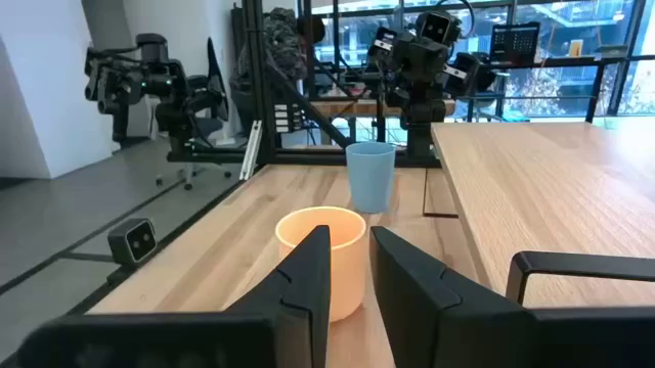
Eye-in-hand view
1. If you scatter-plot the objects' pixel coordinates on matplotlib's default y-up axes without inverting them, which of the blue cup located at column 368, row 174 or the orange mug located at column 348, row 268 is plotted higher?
The orange mug.
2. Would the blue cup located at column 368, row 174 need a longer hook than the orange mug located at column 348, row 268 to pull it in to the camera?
Yes.
